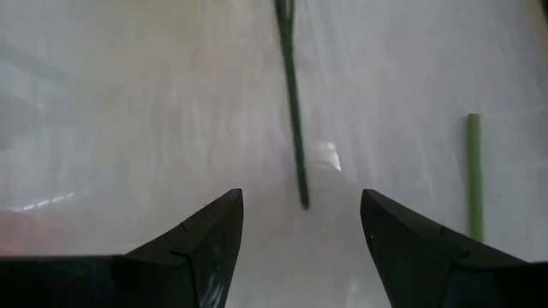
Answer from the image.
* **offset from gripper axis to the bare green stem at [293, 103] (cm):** left by 0; up by 3
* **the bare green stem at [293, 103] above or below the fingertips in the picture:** above
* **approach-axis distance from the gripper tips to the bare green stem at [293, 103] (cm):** 5
